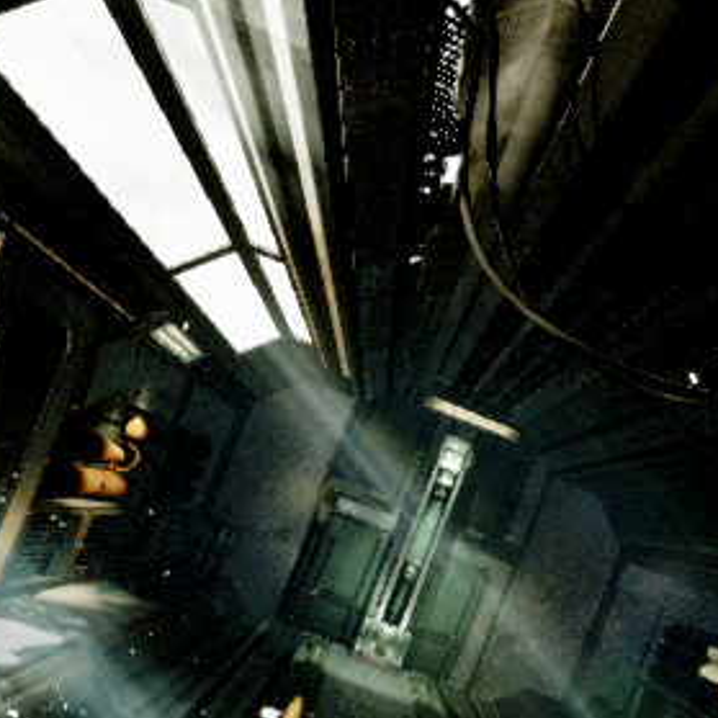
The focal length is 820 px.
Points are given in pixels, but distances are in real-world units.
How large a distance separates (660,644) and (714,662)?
6.87 feet

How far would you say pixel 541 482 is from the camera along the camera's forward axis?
14029mm

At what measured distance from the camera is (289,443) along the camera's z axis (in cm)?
1424

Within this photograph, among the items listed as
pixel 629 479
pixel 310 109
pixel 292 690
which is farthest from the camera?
pixel 629 479

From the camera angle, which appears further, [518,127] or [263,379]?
[263,379]

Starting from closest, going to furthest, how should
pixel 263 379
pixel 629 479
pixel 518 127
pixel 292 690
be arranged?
1. pixel 518 127
2. pixel 292 690
3. pixel 629 479
4. pixel 263 379

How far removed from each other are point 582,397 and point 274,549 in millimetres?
6328

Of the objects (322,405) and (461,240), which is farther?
(322,405)

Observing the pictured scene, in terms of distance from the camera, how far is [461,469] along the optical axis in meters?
13.6

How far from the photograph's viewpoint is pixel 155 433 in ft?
33.2

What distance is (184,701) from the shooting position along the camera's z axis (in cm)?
765

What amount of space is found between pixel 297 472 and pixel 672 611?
6860 millimetres

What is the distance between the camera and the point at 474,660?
44.2 feet

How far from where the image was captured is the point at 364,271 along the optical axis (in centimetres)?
711

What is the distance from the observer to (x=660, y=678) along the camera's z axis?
12.5m

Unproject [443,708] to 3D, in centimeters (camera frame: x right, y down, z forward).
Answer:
(127, 531, 1170)

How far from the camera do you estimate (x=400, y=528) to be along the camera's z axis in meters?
13.9

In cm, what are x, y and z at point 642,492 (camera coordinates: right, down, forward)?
(416, 195, 1156)

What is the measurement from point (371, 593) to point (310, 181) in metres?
9.84

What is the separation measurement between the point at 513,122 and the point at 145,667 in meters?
6.00

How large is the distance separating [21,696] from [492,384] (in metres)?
8.01

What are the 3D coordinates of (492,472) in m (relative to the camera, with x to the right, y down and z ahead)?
(2.35, 2.00, 14.11)

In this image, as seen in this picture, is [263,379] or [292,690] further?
[263,379]
